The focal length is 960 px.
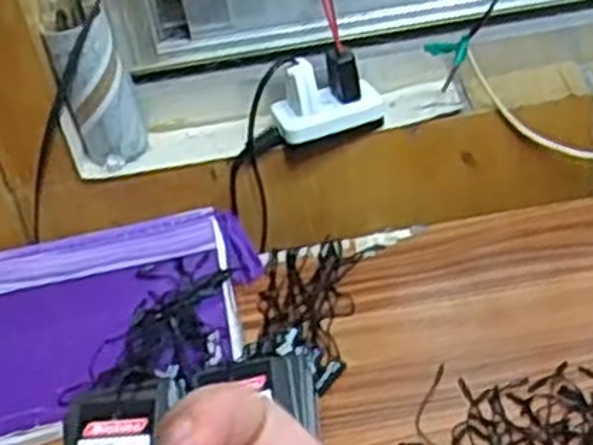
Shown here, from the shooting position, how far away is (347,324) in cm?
60.8

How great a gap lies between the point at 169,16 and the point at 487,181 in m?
0.265

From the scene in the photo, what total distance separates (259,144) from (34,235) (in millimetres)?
168

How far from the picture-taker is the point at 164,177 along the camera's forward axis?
667mm

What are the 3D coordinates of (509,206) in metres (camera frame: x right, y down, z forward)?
(0.157, -0.011, 0.700)

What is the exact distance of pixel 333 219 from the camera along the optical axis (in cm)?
69.1

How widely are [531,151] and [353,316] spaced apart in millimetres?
178

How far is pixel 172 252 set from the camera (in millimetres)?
655

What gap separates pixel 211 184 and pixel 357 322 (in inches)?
5.61

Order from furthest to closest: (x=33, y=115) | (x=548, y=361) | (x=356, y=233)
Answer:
(x=356, y=233), (x=33, y=115), (x=548, y=361)

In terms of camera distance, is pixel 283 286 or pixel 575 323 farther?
pixel 283 286

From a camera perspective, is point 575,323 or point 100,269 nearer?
point 575,323

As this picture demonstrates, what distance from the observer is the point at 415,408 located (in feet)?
1.796

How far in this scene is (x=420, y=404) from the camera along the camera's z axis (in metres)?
0.550

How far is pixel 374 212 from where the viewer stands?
70.1 cm

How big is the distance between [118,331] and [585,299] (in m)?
0.291

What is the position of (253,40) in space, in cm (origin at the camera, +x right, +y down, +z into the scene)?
(-3.0, -12.8, 67.7)

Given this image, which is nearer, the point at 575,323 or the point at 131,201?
the point at 575,323

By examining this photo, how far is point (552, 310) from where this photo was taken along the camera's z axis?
59.1 cm

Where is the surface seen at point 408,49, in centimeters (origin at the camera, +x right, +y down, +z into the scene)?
(8.1, -12.5, 68.7)

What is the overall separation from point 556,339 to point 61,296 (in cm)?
31.7

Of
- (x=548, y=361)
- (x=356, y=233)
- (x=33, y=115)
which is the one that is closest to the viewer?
(x=548, y=361)

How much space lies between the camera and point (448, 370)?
1.861ft
